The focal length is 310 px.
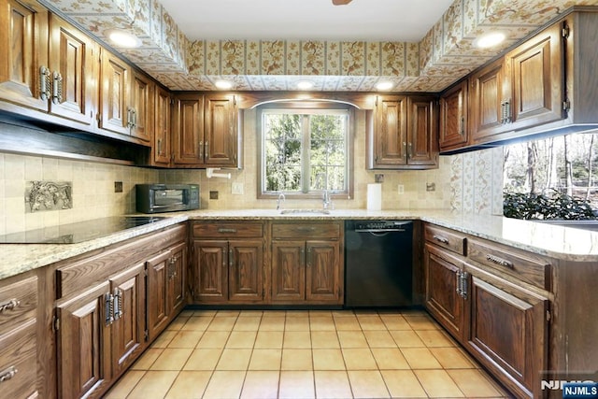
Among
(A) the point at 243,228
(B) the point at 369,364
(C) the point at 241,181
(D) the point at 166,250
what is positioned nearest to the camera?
(B) the point at 369,364

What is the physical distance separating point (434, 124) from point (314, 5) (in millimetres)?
1685

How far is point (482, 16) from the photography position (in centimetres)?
180

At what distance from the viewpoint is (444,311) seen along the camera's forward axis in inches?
92.9

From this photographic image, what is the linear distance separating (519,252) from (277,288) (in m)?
1.85

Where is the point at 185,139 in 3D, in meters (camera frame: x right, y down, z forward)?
(-1.11, -0.59, 3.06)

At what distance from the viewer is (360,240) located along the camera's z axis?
8.98 feet

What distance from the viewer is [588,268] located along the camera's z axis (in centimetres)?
132

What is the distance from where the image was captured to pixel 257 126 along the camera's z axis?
340 centimetres

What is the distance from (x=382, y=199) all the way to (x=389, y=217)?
75cm

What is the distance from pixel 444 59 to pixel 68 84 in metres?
2.47

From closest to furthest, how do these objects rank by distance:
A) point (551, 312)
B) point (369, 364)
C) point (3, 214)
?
1. point (551, 312)
2. point (3, 214)
3. point (369, 364)

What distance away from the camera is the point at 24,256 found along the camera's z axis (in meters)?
1.19

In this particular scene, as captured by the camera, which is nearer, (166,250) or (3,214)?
(3,214)

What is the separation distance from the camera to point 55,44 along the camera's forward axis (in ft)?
5.37

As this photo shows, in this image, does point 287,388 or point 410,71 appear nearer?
point 287,388

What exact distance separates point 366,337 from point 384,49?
2.34 m

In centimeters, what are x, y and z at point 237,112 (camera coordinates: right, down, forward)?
(-60, -85, 307)

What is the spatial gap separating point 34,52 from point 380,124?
262 cm

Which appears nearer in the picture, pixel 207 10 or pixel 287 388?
pixel 287 388

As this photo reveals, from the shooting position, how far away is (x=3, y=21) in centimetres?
134

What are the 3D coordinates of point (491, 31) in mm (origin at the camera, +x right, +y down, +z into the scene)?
(1177, -1026, 1905)

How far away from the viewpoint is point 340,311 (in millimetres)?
2793
